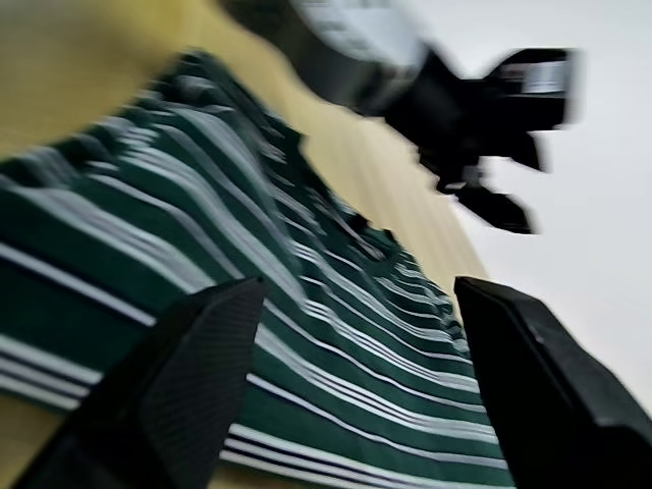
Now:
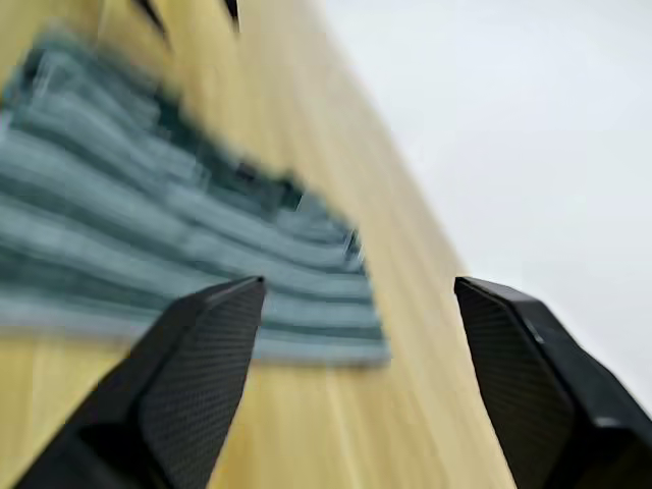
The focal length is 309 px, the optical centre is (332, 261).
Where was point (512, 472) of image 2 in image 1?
on the gripper
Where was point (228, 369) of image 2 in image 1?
on the gripper
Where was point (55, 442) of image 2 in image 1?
on the gripper
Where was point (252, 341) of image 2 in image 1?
on the gripper
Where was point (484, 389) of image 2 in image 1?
on the gripper
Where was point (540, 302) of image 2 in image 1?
on the gripper
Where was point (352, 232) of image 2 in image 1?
[443, 296]
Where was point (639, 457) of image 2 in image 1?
on the gripper
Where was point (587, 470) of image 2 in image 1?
on the gripper
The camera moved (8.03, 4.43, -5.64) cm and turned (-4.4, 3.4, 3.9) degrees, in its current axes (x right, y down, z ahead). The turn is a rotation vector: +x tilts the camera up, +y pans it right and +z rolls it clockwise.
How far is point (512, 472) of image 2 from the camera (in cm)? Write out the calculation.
Same point in image 1: it moves with the camera, so can't triangulate
Depth by eye ≈ 6.8 cm
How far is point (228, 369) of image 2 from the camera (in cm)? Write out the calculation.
Same point in image 1: it moves with the camera, so can't triangulate
Depth by eye ≈ 7.8 cm
